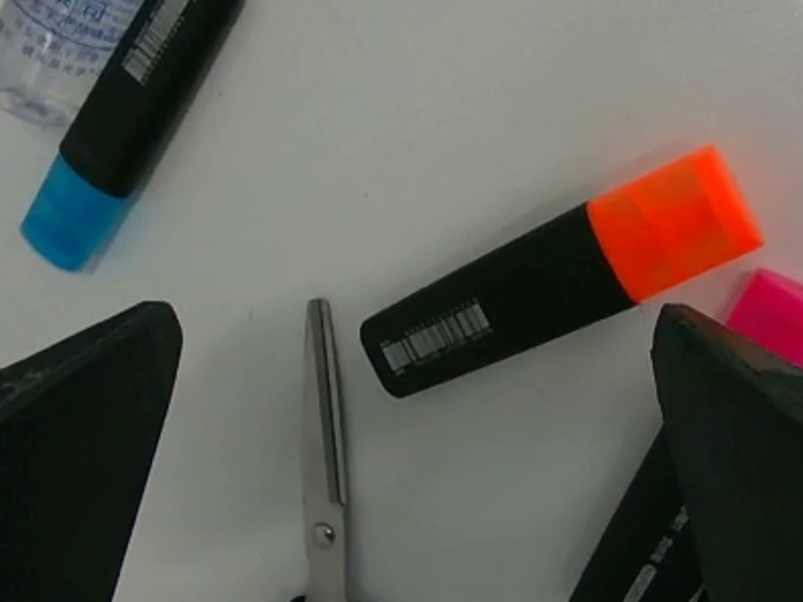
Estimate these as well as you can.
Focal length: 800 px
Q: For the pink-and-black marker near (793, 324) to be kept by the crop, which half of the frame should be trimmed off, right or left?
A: Left
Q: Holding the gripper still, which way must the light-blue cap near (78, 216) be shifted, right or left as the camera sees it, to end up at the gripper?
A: Right
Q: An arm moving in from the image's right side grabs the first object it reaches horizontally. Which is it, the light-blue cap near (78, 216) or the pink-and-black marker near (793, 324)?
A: The pink-and-black marker
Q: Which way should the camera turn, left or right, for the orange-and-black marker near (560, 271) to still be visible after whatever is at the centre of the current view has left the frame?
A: Right
